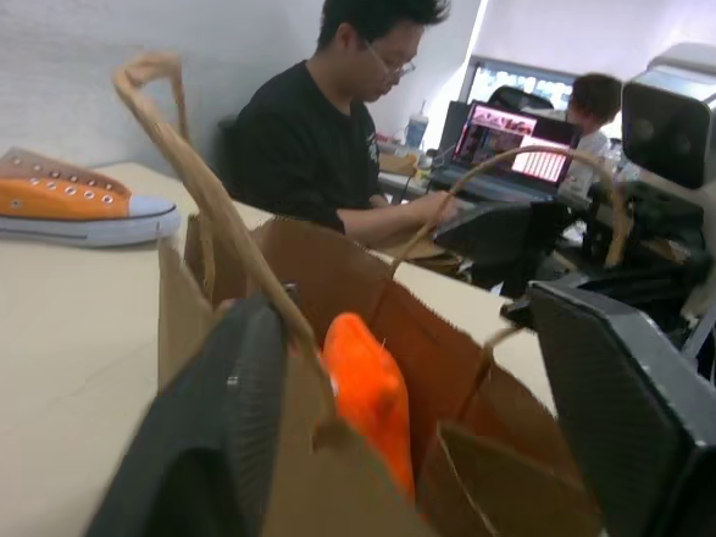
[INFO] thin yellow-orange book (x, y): not in the image
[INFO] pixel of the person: [322, 126]
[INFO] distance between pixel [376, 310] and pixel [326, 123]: 845 millimetres
